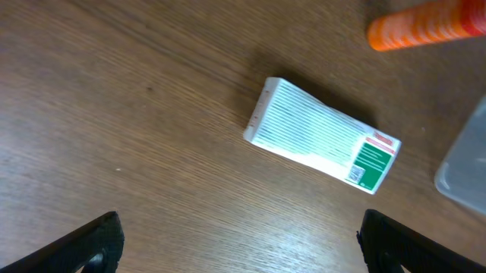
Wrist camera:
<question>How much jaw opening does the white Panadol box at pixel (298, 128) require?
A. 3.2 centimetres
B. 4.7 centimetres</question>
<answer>B</answer>
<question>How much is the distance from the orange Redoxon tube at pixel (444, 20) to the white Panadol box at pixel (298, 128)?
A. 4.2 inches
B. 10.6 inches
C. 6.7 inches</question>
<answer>A</answer>
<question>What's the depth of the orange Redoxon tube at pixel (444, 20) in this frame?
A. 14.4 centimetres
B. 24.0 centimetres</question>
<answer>A</answer>
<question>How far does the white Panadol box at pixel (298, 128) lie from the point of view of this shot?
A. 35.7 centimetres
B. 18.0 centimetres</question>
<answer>B</answer>
